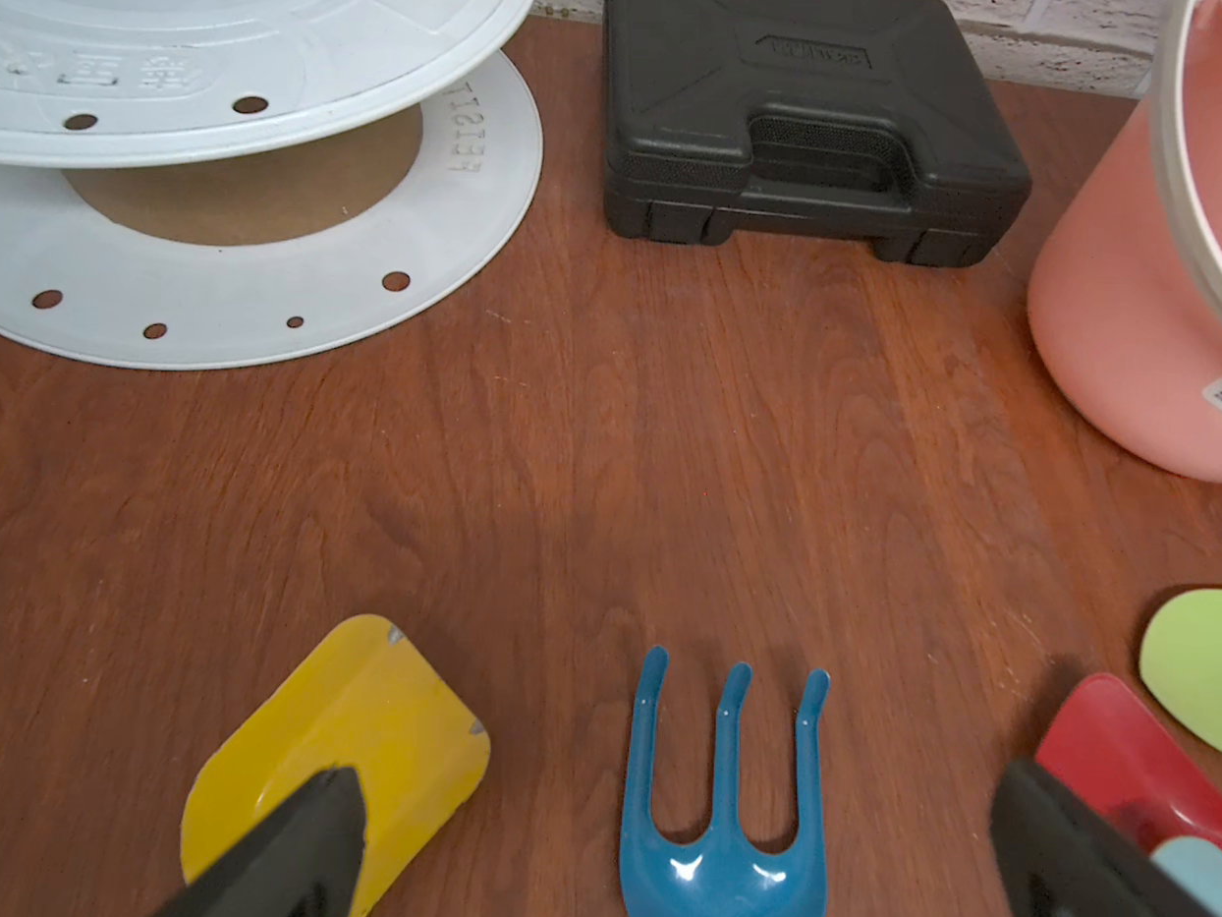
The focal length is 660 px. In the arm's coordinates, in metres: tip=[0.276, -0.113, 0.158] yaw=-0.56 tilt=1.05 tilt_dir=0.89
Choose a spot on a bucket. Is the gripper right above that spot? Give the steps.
Bucket: at (1120, 295)
Spot straight below the gripper: (593, 828)
Offset right in the picture ≈ 0.222 m
Offset up in the picture ≈ 0.195 m
Picture right, in the arm's axes = (cos(yaw), sin(yaw)) = (cos(-0.56), sin(-0.56)) = (0.847, -0.531)
Picture up, in the arm's axes = (-sin(yaw), cos(yaw)) = (0.531, 0.847)
Move = offset right × picture right + offset up × picture up = 0.222 × (0.847, -0.531) + 0.195 × (0.531, 0.847) = (0.292, 0.047) m
New position = tip + move = (0.276, -0.113) + (0.292, 0.047) = (0.568, -0.066) m
Length of the move = √(0.292² + 0.047²) = 0.296 m
Lined up (within 0.02 m)? 0.296 ≥ 0.02, so no
